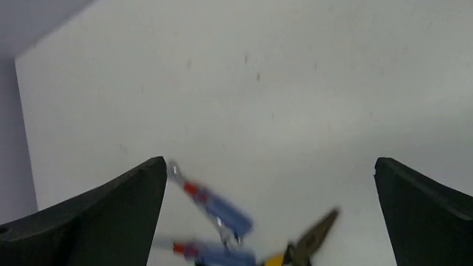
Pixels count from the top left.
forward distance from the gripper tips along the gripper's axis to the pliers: 47 mm.
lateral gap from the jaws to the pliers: Right by 26 mm.
